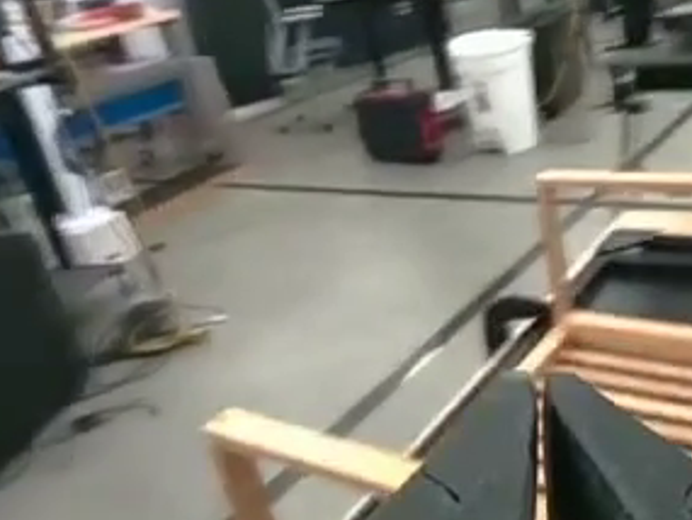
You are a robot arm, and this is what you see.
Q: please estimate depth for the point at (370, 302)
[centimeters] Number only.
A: 300.8
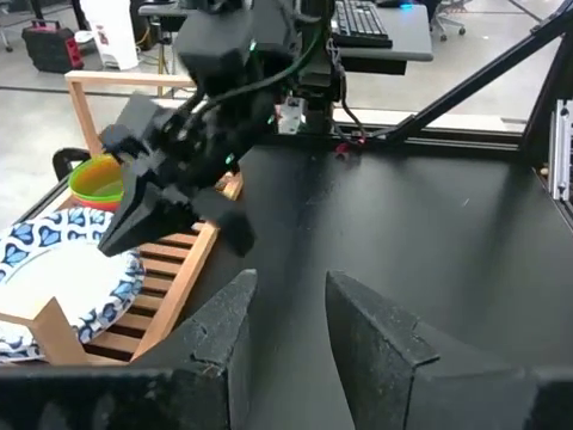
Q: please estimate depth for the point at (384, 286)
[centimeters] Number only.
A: 45.4
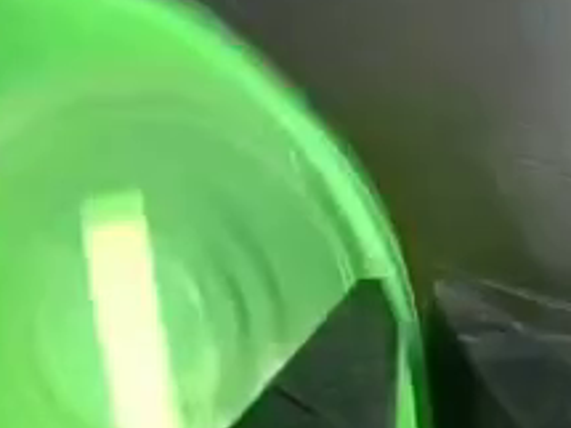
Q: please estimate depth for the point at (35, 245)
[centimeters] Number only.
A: 14.3
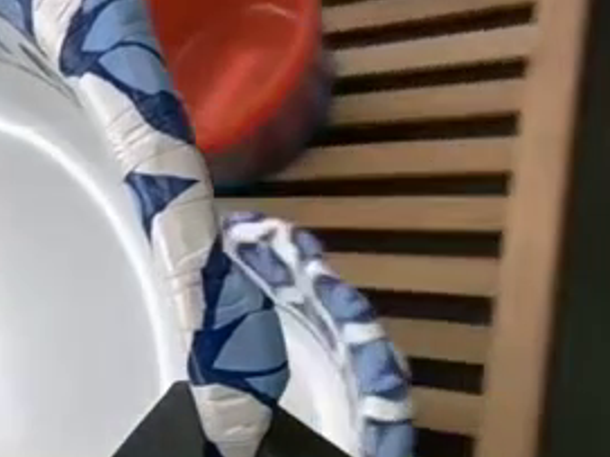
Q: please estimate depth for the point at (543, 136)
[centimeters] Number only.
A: 30.1
